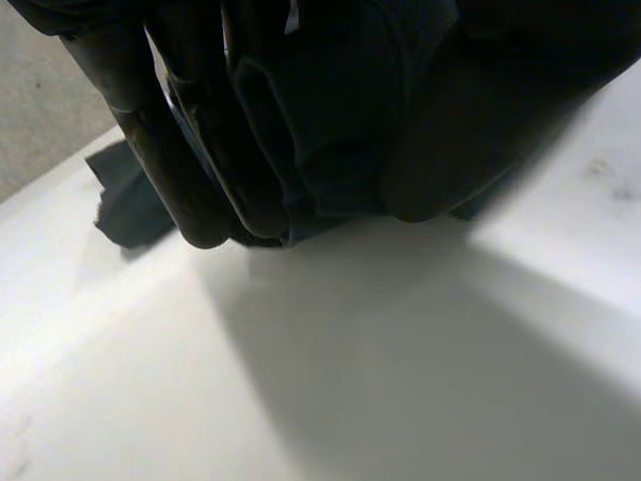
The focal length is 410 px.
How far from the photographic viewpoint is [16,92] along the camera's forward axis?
0.573m

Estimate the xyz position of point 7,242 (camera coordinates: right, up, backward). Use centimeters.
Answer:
(-38.5, -0.3, -49.9)

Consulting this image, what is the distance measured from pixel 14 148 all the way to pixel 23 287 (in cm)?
30.4

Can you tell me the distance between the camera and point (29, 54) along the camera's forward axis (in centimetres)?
56.4

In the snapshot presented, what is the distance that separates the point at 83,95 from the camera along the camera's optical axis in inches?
24.10

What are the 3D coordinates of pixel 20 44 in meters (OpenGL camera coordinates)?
(-0.412, 0.269, -0.556)

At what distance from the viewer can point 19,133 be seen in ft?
1.940

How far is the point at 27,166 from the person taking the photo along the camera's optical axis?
2.005 feet

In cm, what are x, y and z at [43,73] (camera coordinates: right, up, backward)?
(-39.6, 24.0, -57.9)

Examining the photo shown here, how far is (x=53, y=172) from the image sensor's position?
0.612 m

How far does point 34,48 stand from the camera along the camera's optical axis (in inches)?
22.22

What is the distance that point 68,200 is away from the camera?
0.519 meters

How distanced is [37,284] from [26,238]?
0.388 feet

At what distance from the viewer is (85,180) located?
1.777ft
